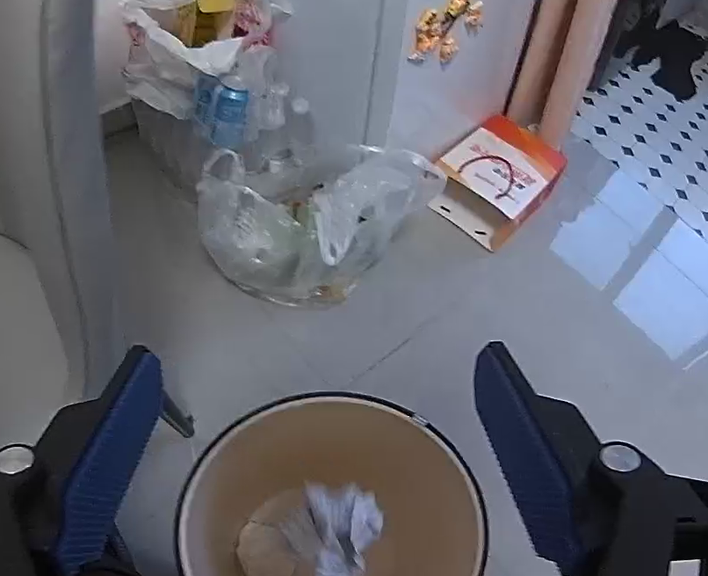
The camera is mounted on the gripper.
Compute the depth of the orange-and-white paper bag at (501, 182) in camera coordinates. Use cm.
Around 105.6cm.
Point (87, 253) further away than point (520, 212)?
No.
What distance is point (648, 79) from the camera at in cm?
I'd say 159.2cm.
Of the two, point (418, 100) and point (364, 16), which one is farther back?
Looks like point (418, 100).
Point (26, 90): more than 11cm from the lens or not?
Yes.
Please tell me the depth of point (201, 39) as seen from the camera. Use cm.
Depth: 91.9cm.
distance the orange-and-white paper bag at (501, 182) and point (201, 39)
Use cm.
I'd say 65.7cm.
